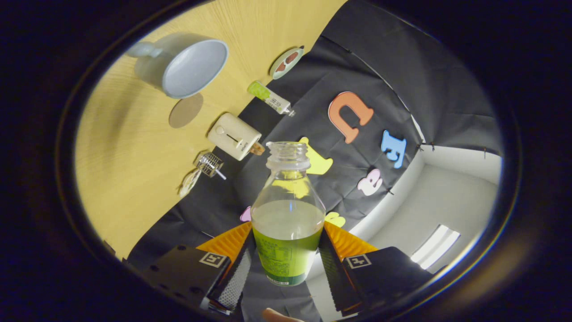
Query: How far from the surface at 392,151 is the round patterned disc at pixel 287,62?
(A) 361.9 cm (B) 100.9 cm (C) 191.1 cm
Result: (B) 100.9 cm
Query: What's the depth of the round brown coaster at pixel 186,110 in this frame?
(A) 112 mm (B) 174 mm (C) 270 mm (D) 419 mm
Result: (C) 270 mm
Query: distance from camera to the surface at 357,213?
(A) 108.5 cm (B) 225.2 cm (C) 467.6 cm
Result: (A) 108.5 cm
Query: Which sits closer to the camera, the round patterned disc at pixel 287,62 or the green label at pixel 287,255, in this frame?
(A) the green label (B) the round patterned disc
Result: (A) the green label
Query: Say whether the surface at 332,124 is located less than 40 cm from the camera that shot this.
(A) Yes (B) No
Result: (B) No
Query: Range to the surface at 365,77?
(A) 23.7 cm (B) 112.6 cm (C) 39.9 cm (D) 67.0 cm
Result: (D) 67.0 cm
